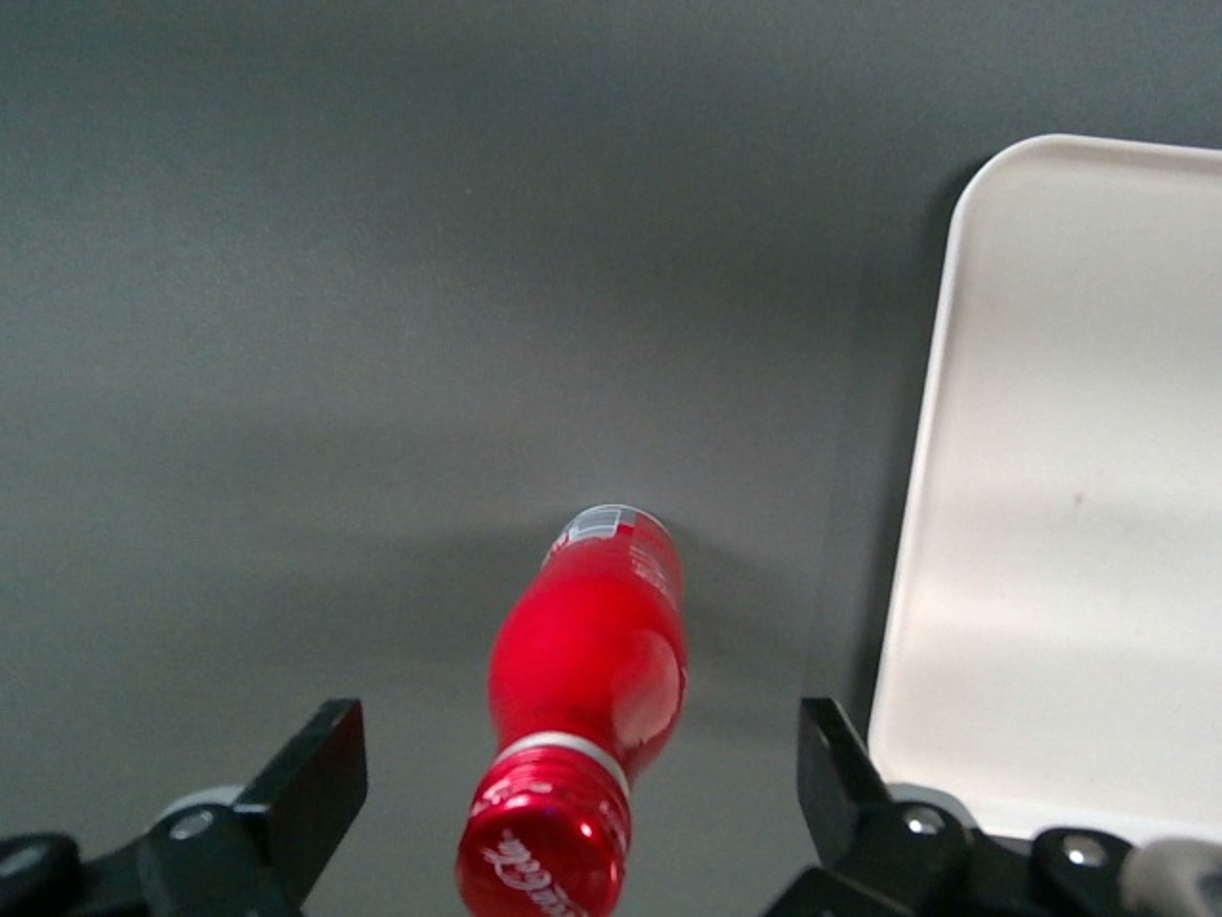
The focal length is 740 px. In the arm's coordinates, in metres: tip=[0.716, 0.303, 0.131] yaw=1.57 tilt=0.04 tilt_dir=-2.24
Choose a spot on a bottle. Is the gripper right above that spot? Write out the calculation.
Bottle: pixel (587, 679)
Going straight down, the gripper lands at: (573, 712)
Error right in the picture ≈ 0.003 m
Error up in the picture ≈ 0.008 m
Picture right, in the arm's axes = (cos(yaw), sin(yaw)) = (cos(1.57), sin(1.57)) = (0.001, 1.000)
Picture up, in the arm's axes = (-sin(yaw), cos(yaw)) = (-1.000, 0.001)
Move = error right · picture right + error up · picture up = 0.003 · (0.001, 1.000) + 0.008 · (-1.000, 0.001) = (-0.008, 0.003) m
Target = tip + move = (0.716, 0.303) + (-0.008, 0.003) = (0.708, 0.306) m
Length of the move = √((-0.008)² + 0.003²) = 0.009 m
Lined up (within 0.02 m)? 0.009 < 0.02, so yes
